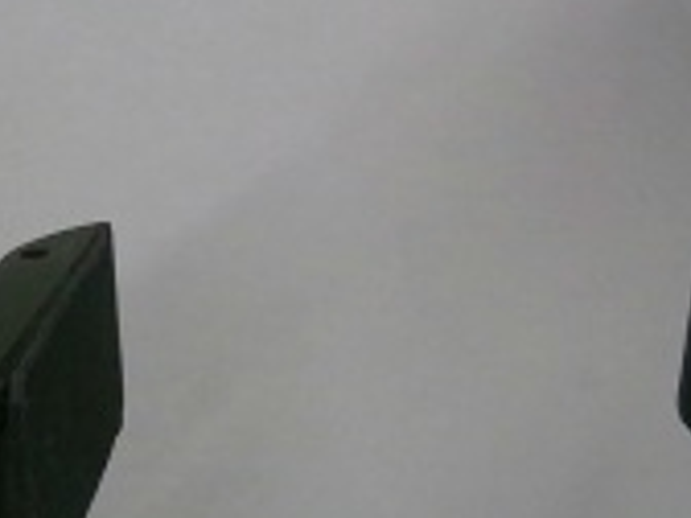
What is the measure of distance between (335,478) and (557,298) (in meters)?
0.075

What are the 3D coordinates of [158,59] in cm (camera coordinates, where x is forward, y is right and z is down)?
(21.2, -4.5, -4.7)

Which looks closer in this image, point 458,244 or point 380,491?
point 380,491

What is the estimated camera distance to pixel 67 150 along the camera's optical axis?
0.628 ft

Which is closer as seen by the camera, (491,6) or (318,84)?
(318,84)

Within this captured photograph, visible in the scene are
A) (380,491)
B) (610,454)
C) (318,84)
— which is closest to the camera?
(380,491)

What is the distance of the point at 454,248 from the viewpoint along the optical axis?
21.4cm

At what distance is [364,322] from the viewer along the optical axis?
19.6cm

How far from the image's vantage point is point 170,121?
20.4cm

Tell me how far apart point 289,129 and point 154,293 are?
0.185 ft

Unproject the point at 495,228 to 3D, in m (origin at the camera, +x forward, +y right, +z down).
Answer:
(0.222, 0.037, -0.008)

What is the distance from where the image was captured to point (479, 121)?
23.7cm

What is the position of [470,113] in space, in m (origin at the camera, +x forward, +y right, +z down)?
(0.238, 0.033, -0.038)

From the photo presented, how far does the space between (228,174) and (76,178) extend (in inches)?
1.33

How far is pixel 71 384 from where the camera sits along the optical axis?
8.4 centimetres

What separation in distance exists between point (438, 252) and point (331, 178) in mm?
31

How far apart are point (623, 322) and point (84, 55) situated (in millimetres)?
144

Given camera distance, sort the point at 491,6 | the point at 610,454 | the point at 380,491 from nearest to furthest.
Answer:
the point at 380,491 < the point at 610,454 < the point at 491,6

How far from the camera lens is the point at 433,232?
214 mm

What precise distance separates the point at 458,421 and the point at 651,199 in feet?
0.309

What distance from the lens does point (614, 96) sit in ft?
0.853

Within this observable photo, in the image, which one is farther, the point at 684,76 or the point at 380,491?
the point at 684,76

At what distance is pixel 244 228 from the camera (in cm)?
19.7
